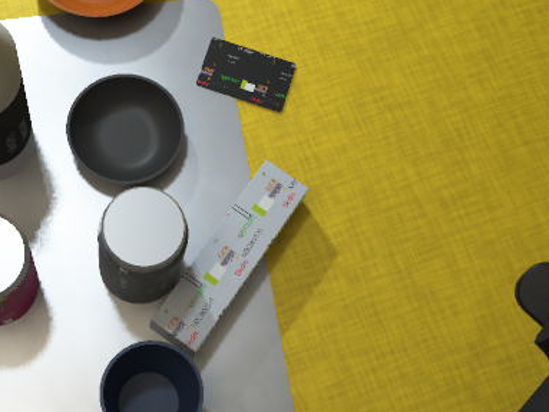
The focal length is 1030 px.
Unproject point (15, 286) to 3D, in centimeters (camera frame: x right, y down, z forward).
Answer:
(-20.1, 6.3, 78.8)

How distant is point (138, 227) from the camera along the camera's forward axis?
0.80m

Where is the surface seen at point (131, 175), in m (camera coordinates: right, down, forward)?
(-0.130, -0.027, 0.926)

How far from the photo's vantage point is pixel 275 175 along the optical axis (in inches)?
36.29

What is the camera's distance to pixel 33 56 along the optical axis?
95.9 centimetres

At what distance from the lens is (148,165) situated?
936 mm

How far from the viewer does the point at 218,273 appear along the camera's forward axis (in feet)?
2.91

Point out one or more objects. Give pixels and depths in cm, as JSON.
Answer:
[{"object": "cup", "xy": [151, 394], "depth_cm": 88.3}, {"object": "bowl", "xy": [125, 128], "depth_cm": 94.8}]

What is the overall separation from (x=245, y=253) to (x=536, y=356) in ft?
0.91

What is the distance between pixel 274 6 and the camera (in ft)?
3.33

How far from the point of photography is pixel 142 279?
80.8 centimetres

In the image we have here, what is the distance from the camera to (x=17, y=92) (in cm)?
79.0
